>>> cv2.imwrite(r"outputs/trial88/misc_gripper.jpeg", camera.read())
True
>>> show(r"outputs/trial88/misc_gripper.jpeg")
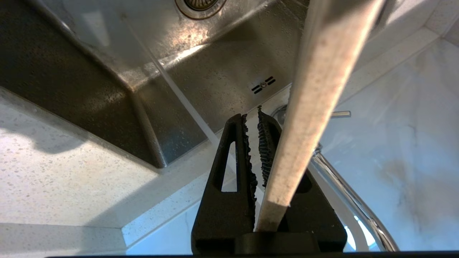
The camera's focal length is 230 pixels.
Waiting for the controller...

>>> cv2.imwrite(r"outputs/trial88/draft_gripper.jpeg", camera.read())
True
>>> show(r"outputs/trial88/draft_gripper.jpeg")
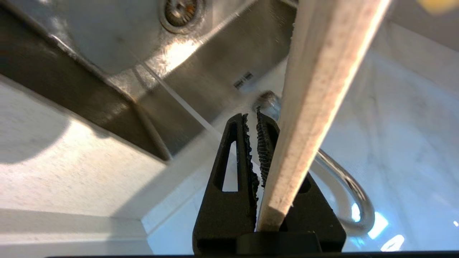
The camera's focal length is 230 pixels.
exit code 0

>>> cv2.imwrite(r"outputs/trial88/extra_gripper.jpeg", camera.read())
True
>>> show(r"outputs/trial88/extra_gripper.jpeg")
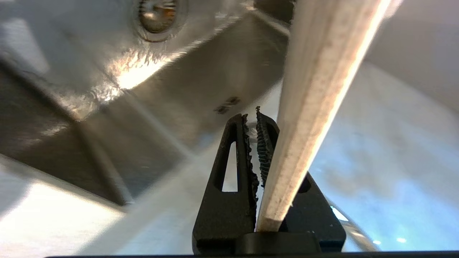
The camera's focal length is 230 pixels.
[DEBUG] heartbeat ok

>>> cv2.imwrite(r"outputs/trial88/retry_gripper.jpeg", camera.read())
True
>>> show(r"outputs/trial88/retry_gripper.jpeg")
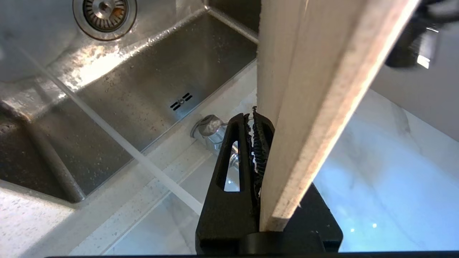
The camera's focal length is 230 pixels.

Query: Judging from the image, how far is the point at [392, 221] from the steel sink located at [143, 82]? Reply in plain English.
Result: Straight-line distance, the point at [392, 221] to the steel sink located at [143, 82]: 61.7 centimetres.
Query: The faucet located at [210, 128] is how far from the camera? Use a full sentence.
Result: The camera sees the faucet located at [210, 128] at a depth of 43.0 centimetres.
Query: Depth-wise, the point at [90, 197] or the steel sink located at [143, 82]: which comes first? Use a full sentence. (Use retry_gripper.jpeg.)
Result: From the camera's viewpoint, the closer of the point at [90, 197] and the steel sink located at [143, 82] is the point at [90, 197].
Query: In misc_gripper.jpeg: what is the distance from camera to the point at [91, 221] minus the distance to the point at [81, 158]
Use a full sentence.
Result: The point at [91, 221] sits deeper in the scene than the point at [81, 158], by 12.7 centimetres.
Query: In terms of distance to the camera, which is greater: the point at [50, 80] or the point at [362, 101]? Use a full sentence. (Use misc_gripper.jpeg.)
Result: Of the point at [50, 80] and the point at [362, 101], the more distant from the viewpoint is the point at [362, 101].
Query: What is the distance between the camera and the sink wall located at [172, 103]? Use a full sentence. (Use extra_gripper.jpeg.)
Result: Measured from the camera, the sink wall located at [172, 103] is 45.7 centimetres away.
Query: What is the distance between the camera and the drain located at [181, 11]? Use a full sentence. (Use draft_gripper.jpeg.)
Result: Relative to the camera, the drain located at [181, 11] sits at a depth of 52.6 centimetres.
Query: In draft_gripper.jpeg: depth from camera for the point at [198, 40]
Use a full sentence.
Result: From where the picture was taken, the point at [198, 40] is about 59.6 centimetres away.
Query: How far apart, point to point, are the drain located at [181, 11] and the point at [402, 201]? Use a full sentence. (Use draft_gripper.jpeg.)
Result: The Euclidean distance from the drain located at [181, 11] to the point at [402, 201] measures 63.2 centimetres.
